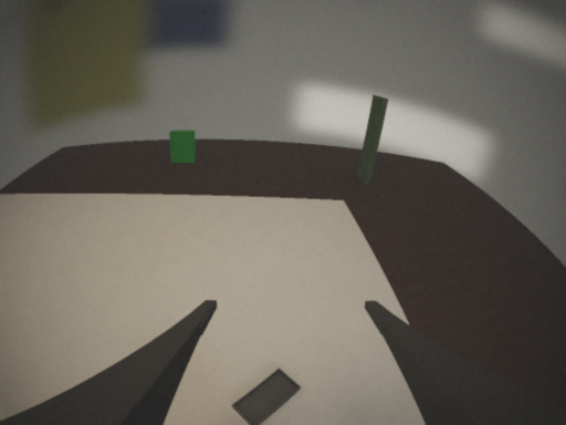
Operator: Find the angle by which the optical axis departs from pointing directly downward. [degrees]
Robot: 58 deg
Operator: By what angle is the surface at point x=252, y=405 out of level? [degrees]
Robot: 0 deg
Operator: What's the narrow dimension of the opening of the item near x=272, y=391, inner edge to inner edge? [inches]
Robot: 1.3 inches
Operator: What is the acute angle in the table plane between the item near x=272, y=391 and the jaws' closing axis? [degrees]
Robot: 46 deg
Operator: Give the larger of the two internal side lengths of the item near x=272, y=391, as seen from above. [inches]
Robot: 2.8 inches
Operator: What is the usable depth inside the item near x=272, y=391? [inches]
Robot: 0.3 inches
